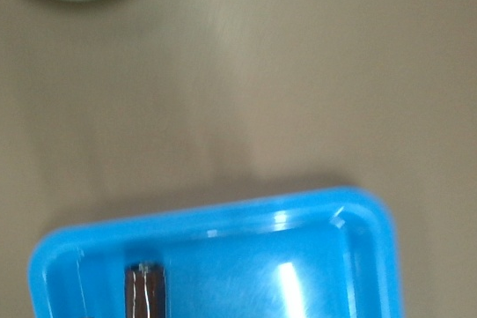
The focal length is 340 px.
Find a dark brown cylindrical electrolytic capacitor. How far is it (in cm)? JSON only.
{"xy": [145, 283], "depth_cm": 24.2}
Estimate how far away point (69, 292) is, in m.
0.263
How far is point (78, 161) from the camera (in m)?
0.266
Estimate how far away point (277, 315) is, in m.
0.271
